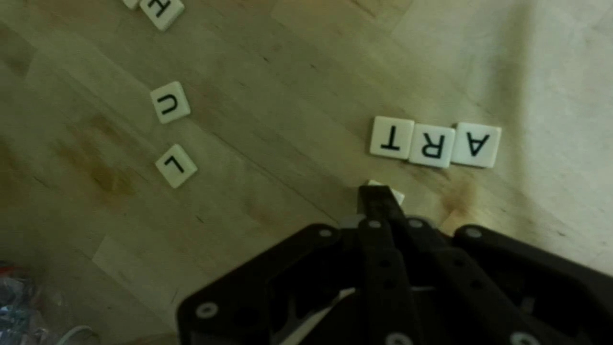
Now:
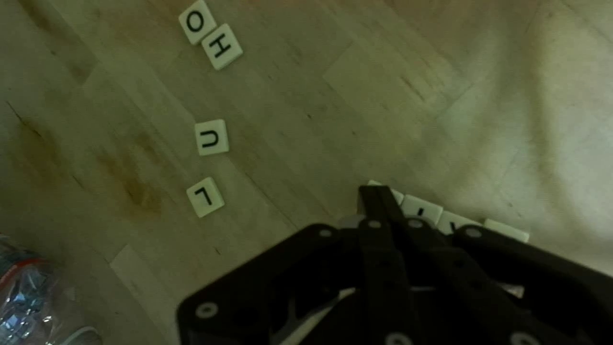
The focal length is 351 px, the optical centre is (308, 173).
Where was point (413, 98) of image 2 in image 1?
[365, 18]
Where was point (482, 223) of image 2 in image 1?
[455, 128]
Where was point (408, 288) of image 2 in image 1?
on the gripper
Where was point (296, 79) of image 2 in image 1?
[245, 23]
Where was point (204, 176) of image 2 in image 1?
[170, 144]
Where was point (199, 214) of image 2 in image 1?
[173, 185]
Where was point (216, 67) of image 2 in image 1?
[160, 28]
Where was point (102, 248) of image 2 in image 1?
[80, 245]
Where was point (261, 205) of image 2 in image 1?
[234, 162]
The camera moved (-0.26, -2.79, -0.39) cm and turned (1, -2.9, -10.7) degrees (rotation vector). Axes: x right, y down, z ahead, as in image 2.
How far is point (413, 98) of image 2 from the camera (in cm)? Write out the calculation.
In image 1: (365, 18)
Lens distortion: small
With the camera's turn undone = (365, 18) rotated by (-1, 2.9, 10.7) degrees = (410, 38)
Disparity in y = 38 - 98 = -60 px
Pixels from centre = 38 - 173 = -135 px
Depth = (focal length * move down - pixels from centre * move ahead) / disparity = (351 * (-2.79) - (-135) * (-0.39)) / (-60) = (-979.29 - 52.65) / (-60) = -1031.94 / (-60) = 17.2 cm
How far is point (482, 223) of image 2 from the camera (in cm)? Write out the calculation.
In image 1: (455, 128)
Lens distortion: small
With the camera's turn undone = (455, 128) rotated by (-1, 2.9, 10.7) degrees = (481, 164)
Disparity in y = 164 - 223 = -59 px
Pixels from centre = 164 - 173 = -9 px
Depth = (focal length * move down - pixels from centre * move ahead) / disparity = (351 * (-2.79) - (-9) * (-0.39)) / (-59) = (-979.29 - 3.51) / (-59) = -982.8 / (-59) = 16.7 cm
